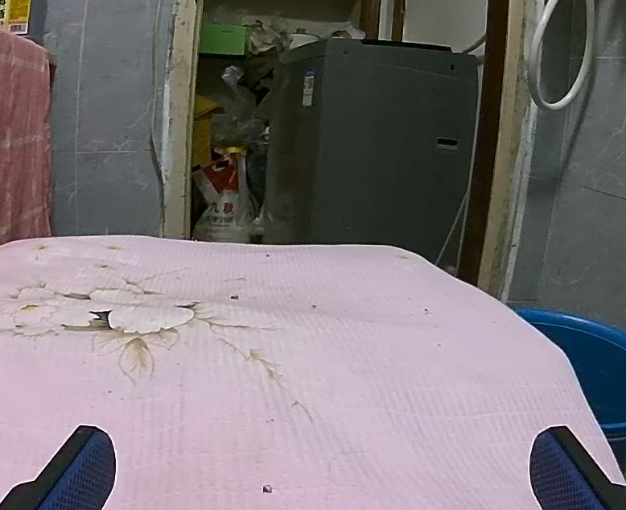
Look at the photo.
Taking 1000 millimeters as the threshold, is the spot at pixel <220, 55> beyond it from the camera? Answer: yes
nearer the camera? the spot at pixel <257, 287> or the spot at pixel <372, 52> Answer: the spot at pixel <257, 287>
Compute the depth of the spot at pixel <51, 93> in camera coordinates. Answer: ~744 millimeters
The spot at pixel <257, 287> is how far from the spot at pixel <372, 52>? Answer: ~1054 millimeters
